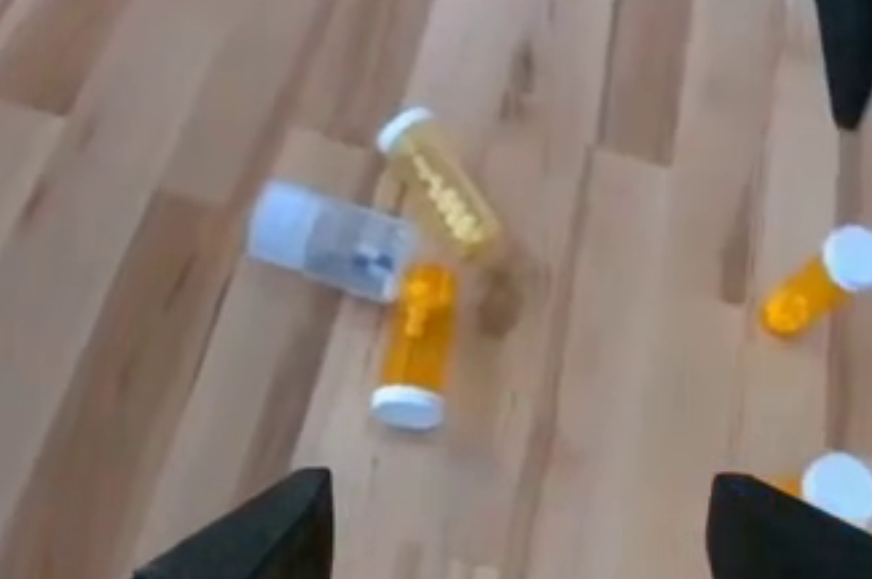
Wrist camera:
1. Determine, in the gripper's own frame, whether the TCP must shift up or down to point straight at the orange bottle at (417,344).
Down
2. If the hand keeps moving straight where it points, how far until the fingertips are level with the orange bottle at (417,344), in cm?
Approximately 23.1 centimeters
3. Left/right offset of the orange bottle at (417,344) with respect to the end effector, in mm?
28 millimeters to the left
